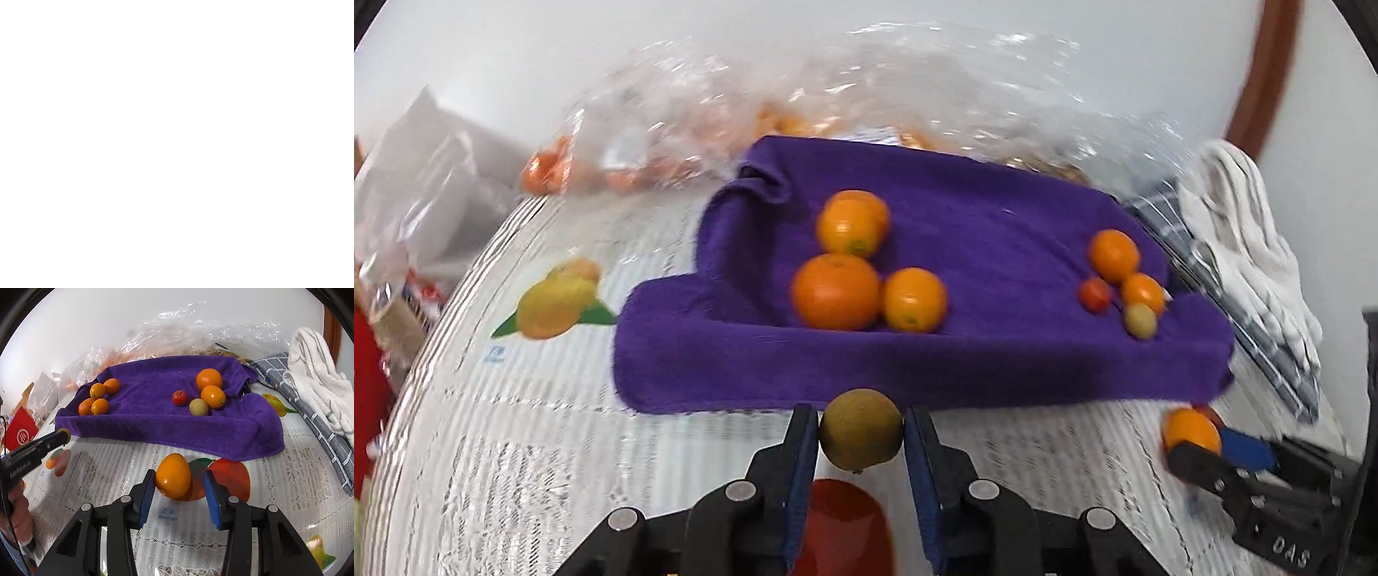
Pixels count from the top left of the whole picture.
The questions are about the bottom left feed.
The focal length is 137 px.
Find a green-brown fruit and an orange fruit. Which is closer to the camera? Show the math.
Green-brown fruit: pixel (198, 407), depth ≈ 16.1 cm
Orange fruit: pixel (173, 475), depth ≈ 10.5 cm
Compare the depths: 10.5 < 16.1
Answer: orange fruit
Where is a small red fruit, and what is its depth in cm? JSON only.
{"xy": [180, 398], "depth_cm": 18.3}
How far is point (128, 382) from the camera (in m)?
0.274
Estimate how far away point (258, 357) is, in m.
0.262
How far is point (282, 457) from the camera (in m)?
0.124
